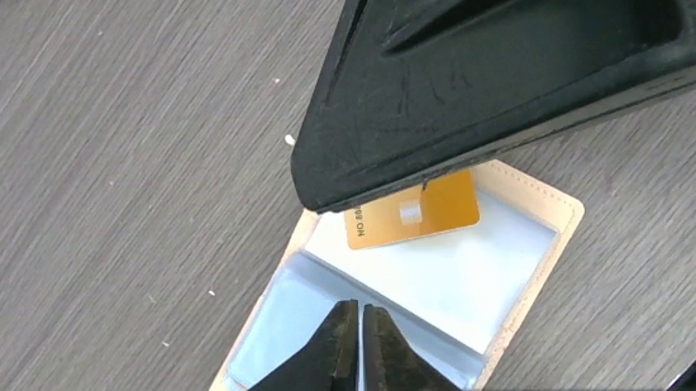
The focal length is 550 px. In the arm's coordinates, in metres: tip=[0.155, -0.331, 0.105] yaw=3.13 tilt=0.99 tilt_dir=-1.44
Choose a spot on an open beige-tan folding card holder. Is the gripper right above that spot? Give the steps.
Open beige-tan folding card holder: at (452, 279)
Spot straight below the gripper: (403, 314)
Error right in the image ≈ 0.022 m
Error up in the image ≈ 0.015 m
Image right, in the arm's axes = (cos(yaw), sin(yaw)) = (cos(3.13), sin(3.13)) = (-1.000, 0.012)
Image up, in the arm's axes = (-sin(yaw), cos(yaw)) = (-0.012, -1.000)
Move = error right · image right + error up · image up = 0.022 · (-1.000, 0.012) + 0.015 · (-0.012, -1.000) = (-0.022, -0.015) m
New position = tip + move = (0.155, -0.331) + (-0.022, -0.015) = (0.133, -0.346) m
Distance to move = √((-0.022)² + (-0.015)²) = 0.027 m
Lined up (within 0.02 m)? 0.027 ≥ 0.02, so no
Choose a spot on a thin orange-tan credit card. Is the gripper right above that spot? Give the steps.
Thin orange-tan credit card: at (413, 211)
Spot straight below the gripper: (403, 314)
Error right in the image ≈ 0.007 m
Error up in the image ≈ 0.042 m
Image right, in the arm's axes = (cos(yaw), sin(yaw)) = (cos(3.13), sin(3.13)) = (-1.000, 0.012)
Image up, in the arm's axes = (-sin(yaw), cos(yaw)) = (-0.012, -1.000)
Move = error right · image right + error up · image up = 0.007 · (-1.000, 0.012) + 0.042 · (-0.012, -1.000) = (-0.008, -0.042) m
New position = tip + move = (0.155, -0.331) + (-0.008, -0.042) = (0.147, -0.373) m
Distance to move = √((-0.008)² + (-0.042)²) = 0.043 m
Lined up (within 0.02 m)? 0.043 ≥ 0.02, so no
